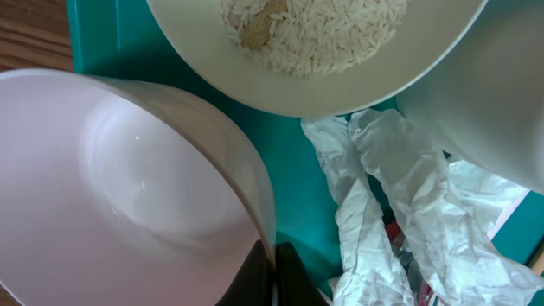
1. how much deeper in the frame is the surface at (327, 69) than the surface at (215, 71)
About 2.2 cm.
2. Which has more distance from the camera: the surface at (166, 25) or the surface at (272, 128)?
The surface at (272, 128).
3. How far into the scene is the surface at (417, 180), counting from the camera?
About 10.0 cm.
